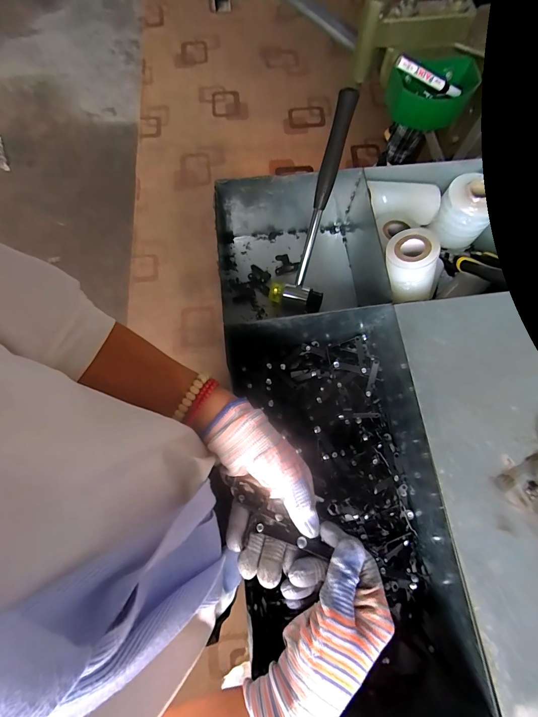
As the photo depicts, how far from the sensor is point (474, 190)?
0.46 meters

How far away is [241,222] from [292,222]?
0.276ft

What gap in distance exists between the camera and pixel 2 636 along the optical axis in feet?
0.36

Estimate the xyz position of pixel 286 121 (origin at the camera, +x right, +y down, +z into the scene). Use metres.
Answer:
(0.084, -1.110, 1.565)

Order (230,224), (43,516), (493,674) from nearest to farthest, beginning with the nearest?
1. (43,516)
2. (493,674)
3. (230,224)

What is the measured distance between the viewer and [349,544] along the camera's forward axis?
258 millimetres

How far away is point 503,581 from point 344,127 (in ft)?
1.69

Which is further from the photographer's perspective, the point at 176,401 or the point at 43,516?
the point at 176,401

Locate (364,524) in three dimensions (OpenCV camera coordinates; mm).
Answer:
(114, 198, 400)

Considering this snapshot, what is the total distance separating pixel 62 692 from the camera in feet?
0.38

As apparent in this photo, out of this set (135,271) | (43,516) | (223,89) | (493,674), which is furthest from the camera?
(223,89)

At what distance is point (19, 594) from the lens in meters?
0.13

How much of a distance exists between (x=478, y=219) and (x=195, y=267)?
46.20 inches

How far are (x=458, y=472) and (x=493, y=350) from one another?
0.14 meters

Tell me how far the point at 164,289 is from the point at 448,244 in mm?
1183

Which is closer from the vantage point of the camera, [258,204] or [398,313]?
[398,313]

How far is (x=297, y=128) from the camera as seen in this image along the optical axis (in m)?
1.61

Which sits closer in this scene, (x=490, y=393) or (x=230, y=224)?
(x=490, y=393)

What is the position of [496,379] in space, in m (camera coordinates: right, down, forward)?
(0.244, 0.023, 0.360)

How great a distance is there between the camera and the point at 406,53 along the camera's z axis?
548 mm

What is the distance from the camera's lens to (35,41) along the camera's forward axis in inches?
67.80

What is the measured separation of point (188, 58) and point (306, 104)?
2.174ft

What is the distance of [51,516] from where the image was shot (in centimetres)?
14.8
